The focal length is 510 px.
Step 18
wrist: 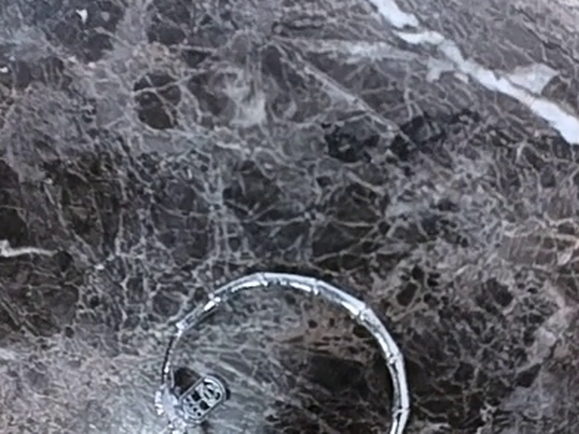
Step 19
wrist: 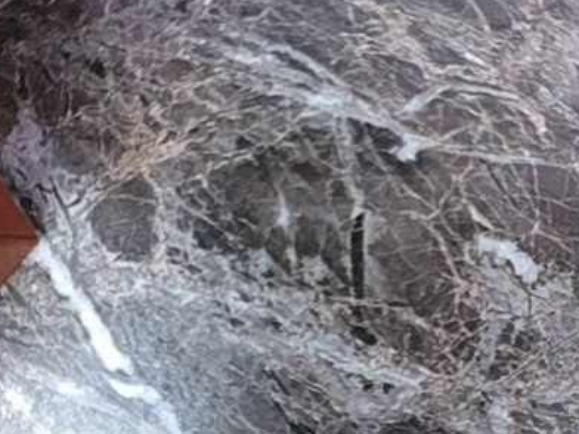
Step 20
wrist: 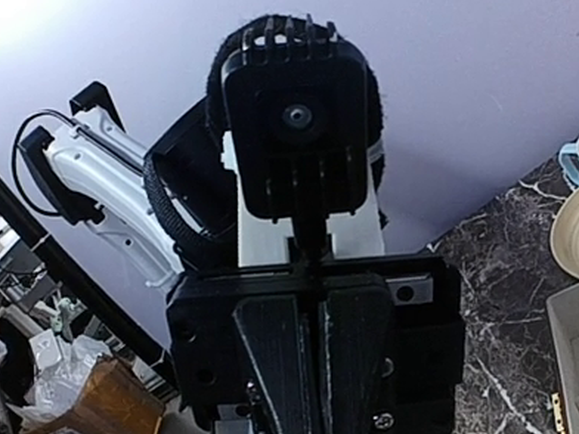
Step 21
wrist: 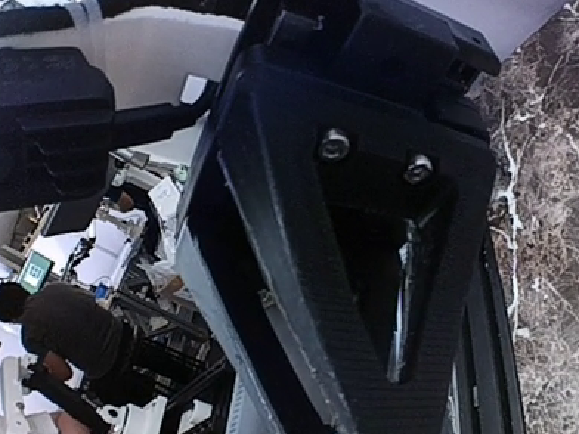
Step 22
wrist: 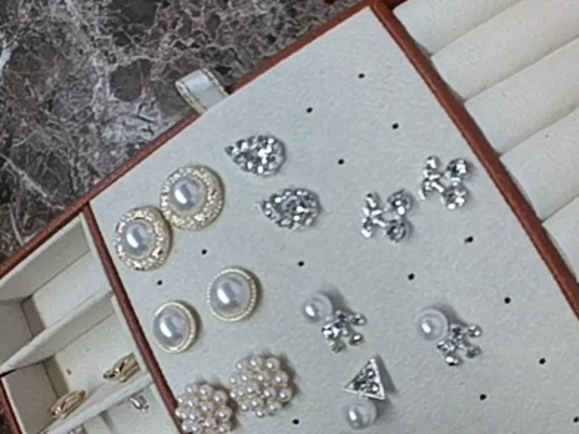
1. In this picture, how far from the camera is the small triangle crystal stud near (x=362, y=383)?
roughly 9.8 cm
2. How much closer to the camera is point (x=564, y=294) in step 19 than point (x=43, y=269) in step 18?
4.4 cm
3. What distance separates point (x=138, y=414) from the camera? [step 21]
roughly 94.6 cm
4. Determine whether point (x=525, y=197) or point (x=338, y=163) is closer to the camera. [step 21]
point (x=338, y=163)
